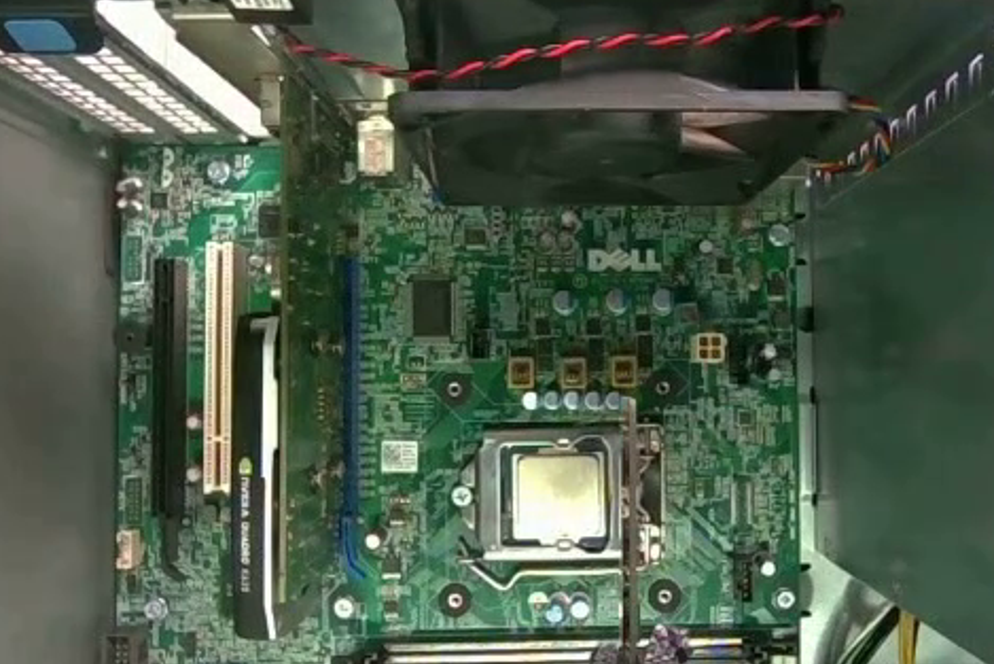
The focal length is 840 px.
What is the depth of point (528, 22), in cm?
16.1
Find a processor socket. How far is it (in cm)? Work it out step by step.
Location: (549, 484)
Opposite edges: (548, 429), (548, 561)
Size in pixels = 561 − 429 = 132 px
True size ≈ 4.6 cm
Depth = focal length × true size ÷ size in pixels = 840 × 4.6 ÷ 132 = 29.3 cm
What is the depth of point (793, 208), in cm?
31.1
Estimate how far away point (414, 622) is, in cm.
29.9
